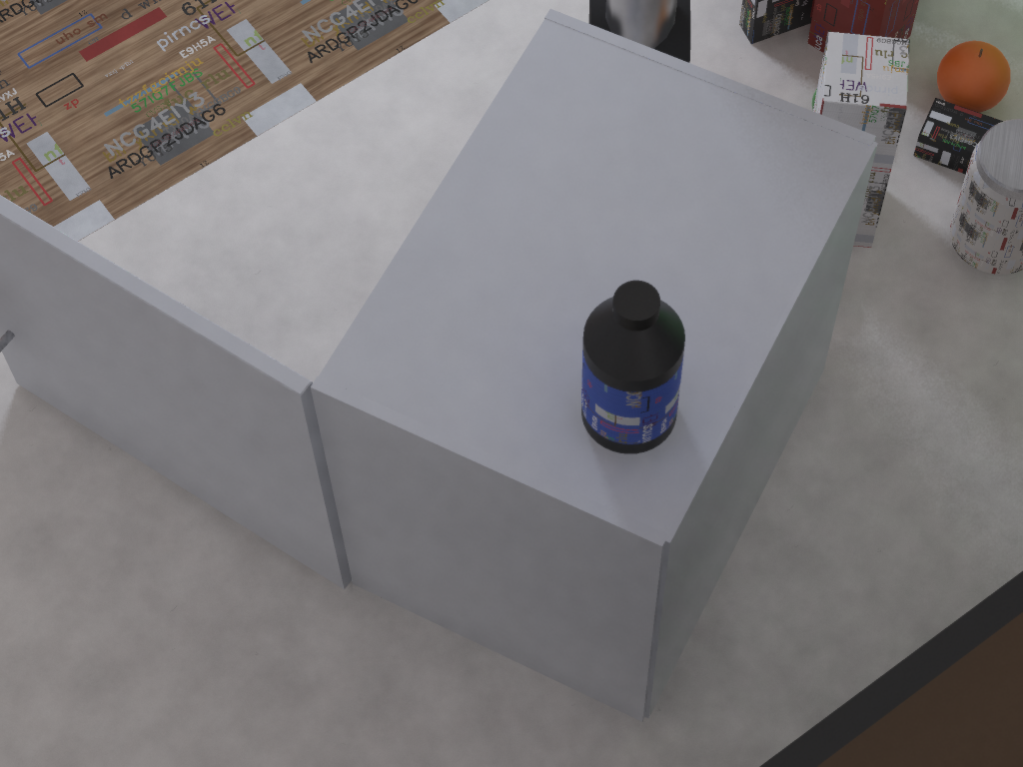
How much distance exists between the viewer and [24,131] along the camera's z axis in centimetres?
278.7

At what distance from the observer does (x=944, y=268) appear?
6.209ft

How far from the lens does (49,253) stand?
152.1cm

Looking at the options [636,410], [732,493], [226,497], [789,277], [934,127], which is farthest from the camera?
[934,127]

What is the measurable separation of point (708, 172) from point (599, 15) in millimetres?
326

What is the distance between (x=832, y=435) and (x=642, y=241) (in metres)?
0.394

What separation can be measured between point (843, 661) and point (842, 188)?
16.66 inches

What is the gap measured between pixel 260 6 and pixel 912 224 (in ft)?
4.161

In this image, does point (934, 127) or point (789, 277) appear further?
point (934, 127)

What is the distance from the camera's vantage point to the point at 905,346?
6.082 feet

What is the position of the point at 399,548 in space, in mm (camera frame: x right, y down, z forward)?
(-89, 131, 1626)

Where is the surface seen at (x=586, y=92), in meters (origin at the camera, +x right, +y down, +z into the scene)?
(0.057, -0.222, 1.564)

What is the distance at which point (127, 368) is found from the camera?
1624 millimetres

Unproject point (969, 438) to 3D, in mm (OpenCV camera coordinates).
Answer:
(403, 49, 1808)

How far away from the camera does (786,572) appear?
1.749 m

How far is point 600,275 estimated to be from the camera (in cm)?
148.5

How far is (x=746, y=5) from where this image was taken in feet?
6.536

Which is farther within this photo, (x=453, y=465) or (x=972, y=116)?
(x=972, y=116)

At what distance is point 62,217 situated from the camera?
271.9cm

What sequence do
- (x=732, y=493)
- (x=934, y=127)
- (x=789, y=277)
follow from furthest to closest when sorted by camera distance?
(x=934, y=127) → (x=732, y=493) → (x=789, y=277)

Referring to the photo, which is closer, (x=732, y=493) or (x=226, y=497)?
(x=732, y=493)

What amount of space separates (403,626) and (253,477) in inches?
7.51

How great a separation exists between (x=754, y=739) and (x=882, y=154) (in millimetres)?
513
